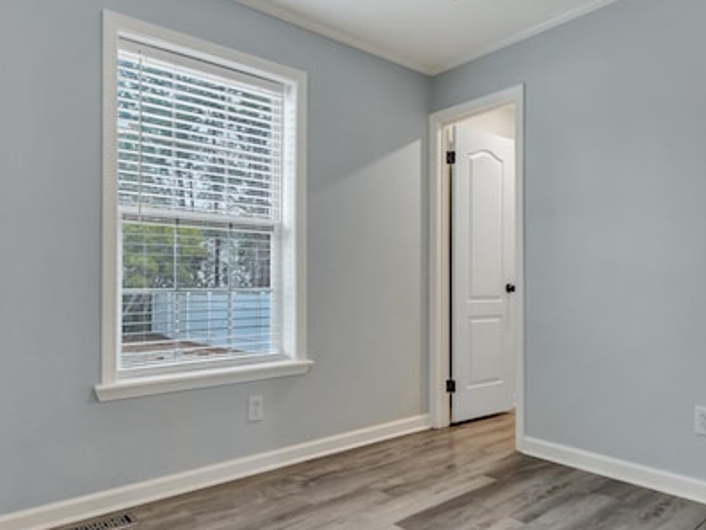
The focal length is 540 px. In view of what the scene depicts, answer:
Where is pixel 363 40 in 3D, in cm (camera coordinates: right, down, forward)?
(8, -141, 345)

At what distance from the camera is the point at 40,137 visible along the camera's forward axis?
239 centimetres

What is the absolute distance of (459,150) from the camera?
386cm

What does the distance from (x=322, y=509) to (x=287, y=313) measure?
3.70ft

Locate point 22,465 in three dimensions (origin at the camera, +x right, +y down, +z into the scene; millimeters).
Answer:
(-1355, 829, 2288)

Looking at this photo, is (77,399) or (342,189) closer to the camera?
(77,399)

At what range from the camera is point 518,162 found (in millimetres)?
3264

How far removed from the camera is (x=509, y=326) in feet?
13.6

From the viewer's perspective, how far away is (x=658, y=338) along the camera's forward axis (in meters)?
2.59

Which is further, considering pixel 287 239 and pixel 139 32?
pixel 287 239

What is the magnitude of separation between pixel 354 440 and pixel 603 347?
1.59 meters

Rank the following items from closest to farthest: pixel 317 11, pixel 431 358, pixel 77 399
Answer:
1. pixel 77 399
2. pixel 317 11
3. pixel 431 358

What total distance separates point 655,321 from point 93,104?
2866 millimetres

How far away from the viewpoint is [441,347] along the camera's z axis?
379 centimetres

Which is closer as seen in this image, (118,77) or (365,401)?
(118,77)

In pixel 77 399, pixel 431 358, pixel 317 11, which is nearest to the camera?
pixel 77 399

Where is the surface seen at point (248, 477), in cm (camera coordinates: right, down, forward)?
(-55, 113, 286)

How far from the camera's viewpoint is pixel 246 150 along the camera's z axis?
302 cm

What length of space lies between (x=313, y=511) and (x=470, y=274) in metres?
2.10

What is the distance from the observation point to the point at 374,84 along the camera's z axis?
11.7 ft

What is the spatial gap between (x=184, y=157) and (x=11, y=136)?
71cm

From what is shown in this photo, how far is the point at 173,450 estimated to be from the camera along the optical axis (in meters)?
2.67

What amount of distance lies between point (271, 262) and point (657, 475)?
233 cm
